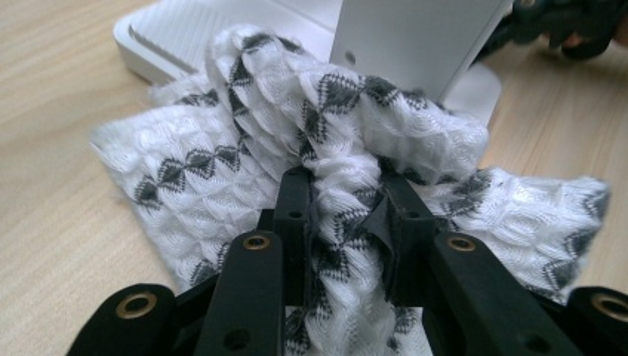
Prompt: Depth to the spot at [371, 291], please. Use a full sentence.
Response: The picture puts the spot at [371, 291] at a depth of 8cm.

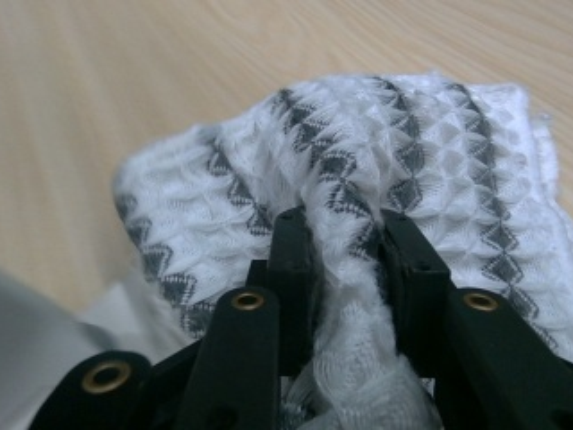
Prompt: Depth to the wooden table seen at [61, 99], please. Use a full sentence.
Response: The picture puts the wooden table seen at [61, 99] at a depth of 20cm.

